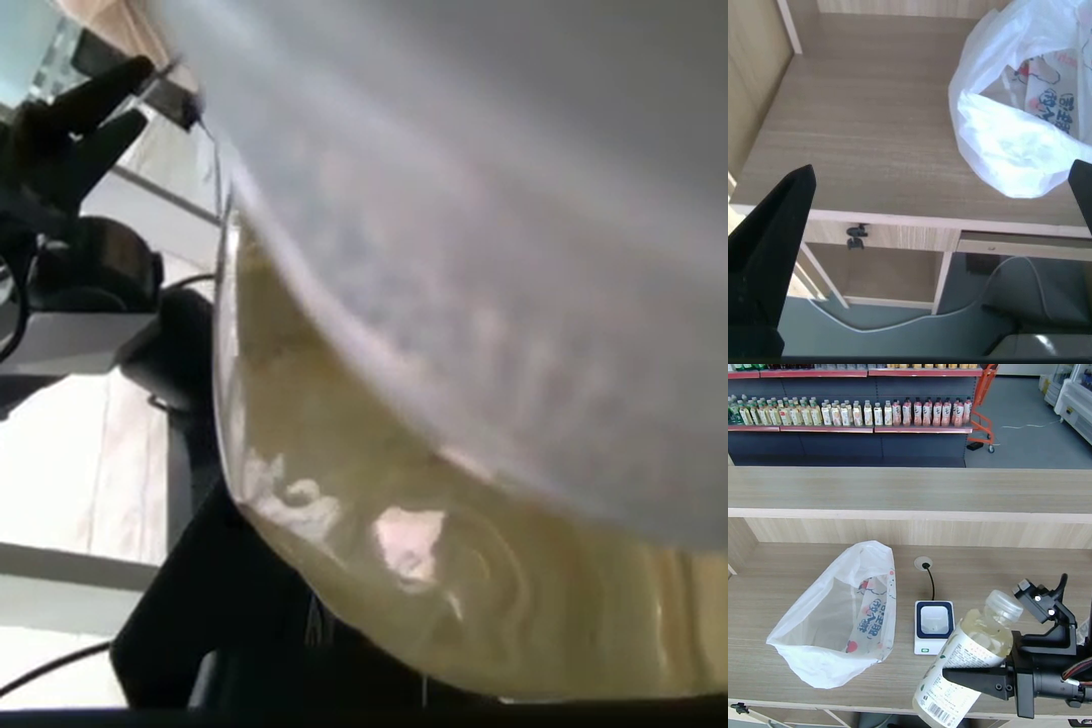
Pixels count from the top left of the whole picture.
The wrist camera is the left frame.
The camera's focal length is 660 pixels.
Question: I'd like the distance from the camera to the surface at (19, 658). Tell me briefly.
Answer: The surface at (19, 658) lies at roughly 189 cm from the camera.

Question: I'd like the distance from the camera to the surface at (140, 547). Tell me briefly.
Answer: The surface at (140, 547) lies at roughly 204 cm from the camera.

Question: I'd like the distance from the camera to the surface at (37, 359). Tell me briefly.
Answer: The surface at (37, 359) lies at roughly 50 cm from the camera.

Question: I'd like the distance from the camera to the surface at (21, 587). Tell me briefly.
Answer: The surface at (21, 587) lies at roughly 183 cm from the camera.

